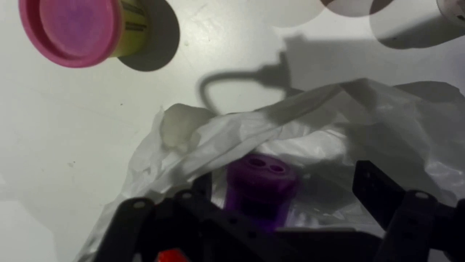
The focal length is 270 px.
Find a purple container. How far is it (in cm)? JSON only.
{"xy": [260, 185], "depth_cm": 15.2}
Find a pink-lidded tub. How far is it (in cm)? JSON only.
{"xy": [72, 29], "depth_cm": 13.5}
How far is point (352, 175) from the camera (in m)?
0.182
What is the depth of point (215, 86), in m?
0.183
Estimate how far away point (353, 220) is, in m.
0.189
